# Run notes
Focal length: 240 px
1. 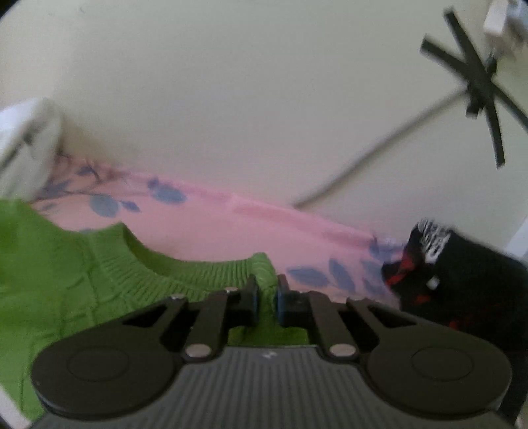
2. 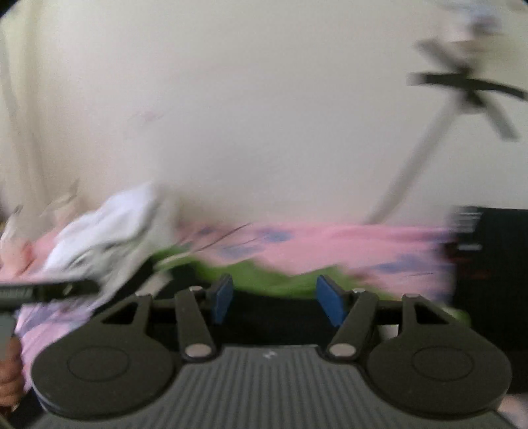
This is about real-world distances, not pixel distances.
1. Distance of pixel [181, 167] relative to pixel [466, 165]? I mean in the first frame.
They're about 388 mm apart.
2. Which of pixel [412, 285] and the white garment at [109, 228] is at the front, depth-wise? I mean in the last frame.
pixel [412, 285]
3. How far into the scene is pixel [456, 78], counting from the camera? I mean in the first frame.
193 mm.
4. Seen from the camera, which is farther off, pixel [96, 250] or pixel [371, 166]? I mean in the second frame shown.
I'd go with pixel [371, 166].
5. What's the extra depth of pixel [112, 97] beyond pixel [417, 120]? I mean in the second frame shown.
The gap is 74 mm.
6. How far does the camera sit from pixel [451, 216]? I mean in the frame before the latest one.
Depth: 303 mm.
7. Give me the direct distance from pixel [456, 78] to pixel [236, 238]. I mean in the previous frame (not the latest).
Somewhere around 335 mm.
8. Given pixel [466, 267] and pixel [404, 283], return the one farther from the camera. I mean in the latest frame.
Pixel [404, 283] is the farther one.
